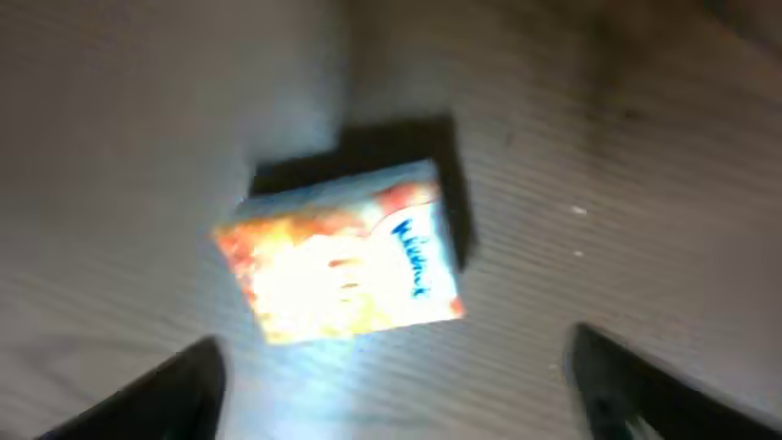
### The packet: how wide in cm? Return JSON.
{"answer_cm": 7.3}

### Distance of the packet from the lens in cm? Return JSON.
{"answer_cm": 12.6}

